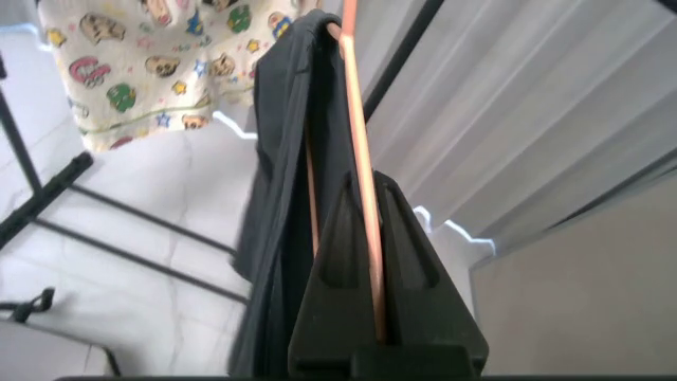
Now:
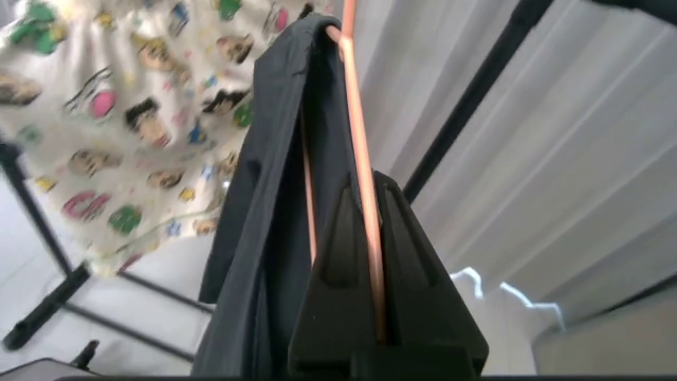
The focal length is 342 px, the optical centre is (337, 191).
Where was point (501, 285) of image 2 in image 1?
[446, 222]
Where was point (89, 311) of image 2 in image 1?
[61, 226]
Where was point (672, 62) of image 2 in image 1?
[595, 17]
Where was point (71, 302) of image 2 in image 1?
[41, 217]
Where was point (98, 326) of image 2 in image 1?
[72, 240]
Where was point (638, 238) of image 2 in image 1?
[560, 177]
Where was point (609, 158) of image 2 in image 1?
[543, 102]
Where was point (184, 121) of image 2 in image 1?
[185, 5]
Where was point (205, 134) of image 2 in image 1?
[202, 27]
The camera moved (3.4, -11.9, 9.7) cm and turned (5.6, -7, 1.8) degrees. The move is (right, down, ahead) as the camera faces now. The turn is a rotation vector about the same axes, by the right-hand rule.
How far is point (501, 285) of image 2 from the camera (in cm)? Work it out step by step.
Match in image 1: (446, 222)
Lens distortion: small
With the camera's turn undone = (446, 222) rotated by (-5.6, 7, -1.8) degrees = (498, 254)
Shift in y = 254 - 285 = -31 px
Pixels from centre = 254 - 191 = 63 px
Depth = (focal length · move down - pixels from centre · move ahead) / shift = (342 · (-11.9) - 63 · 9.7) / (-31) = (-4069.8 - 611.1) / (-31) = -4680.9 / (-31) = 151.0 cm
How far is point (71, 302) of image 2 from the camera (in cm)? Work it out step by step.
Match in image 1: (41, 217)
Lens distortion: too large to triangulate
Estimated depth ≈ 97.5 cm
